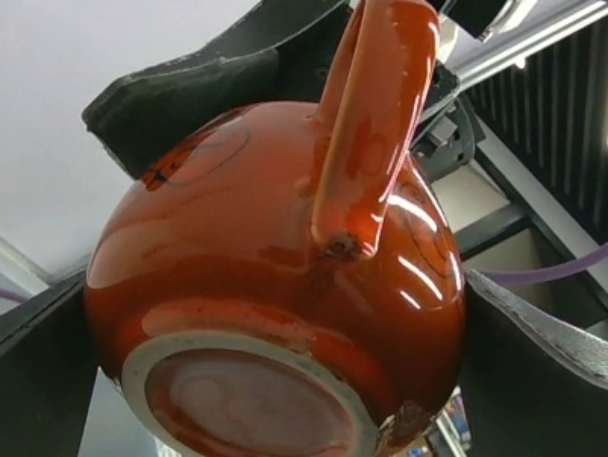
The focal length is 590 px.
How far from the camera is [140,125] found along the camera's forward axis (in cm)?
14.0

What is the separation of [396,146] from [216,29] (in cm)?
58.7

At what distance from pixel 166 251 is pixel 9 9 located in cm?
55.0

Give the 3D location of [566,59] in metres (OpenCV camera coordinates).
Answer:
(1.504, -0.970, 3.439)

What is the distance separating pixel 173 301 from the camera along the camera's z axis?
10.0cm

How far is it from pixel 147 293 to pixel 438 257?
0.053 metres

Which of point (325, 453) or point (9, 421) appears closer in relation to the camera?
point (9, 421)

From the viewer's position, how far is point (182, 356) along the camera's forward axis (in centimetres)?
10.4

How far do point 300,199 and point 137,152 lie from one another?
0.213ft

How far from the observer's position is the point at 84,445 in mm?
698

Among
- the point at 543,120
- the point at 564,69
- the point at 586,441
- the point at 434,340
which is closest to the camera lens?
the point at 586,441

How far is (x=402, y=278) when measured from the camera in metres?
0.101

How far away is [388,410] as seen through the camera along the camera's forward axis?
105 millimetres

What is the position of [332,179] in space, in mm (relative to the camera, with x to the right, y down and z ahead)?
(4, -8, 94)

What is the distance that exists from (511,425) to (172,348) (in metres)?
0.062

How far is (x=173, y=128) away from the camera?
0.154 metres

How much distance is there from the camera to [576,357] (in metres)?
0.091

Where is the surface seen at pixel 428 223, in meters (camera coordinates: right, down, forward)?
(0.023, -0.001, 0.112)

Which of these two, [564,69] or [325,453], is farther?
[564,69]

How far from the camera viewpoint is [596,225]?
4.046 meters

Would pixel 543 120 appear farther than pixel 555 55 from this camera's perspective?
Yes

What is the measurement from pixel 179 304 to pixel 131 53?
57.9 cm

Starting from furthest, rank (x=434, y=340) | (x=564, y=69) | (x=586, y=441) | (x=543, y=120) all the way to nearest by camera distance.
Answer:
(x=543, y=120), (x=564, y=69), (x=434, y=340), (x=586, y=441)
